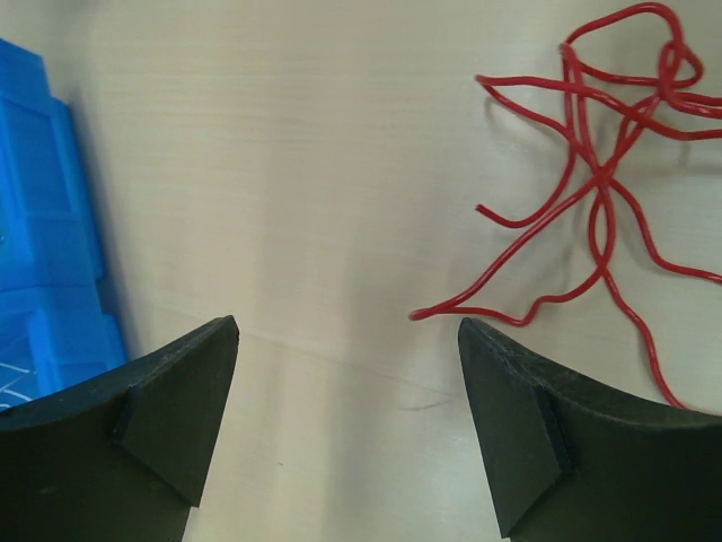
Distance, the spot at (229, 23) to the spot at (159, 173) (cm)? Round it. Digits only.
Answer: 9
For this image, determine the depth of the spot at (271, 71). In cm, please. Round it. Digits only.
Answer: 23
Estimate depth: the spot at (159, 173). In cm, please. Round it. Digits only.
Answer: 26
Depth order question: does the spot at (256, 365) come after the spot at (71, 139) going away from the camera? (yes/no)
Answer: No.
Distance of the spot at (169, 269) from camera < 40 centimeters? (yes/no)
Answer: Yes.
